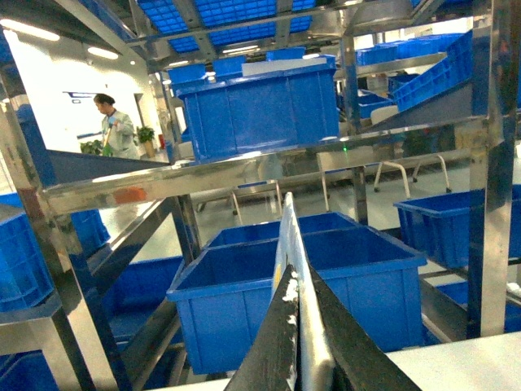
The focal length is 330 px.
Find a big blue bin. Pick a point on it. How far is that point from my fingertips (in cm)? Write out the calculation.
Where the fingertips would meet: pixel (295, 276), depth ≈ 10.0 cm
Big blue bin: pixel (281, 109), depth ≈ 71.3 cm
Forward = object depth − fingertip depth = 71.3 − 10.0 = 61.3 cm
Right of the fingertips ≈ 2.3 cm
Down from the fingertips ≈ -22.5 cm
Distance = √(forward² + right² + down²) = √(61.3² + 2.3² + (-22.5)²) = 65.3 cm
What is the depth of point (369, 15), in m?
0.968
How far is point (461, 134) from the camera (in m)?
0.436
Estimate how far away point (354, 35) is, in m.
1.056
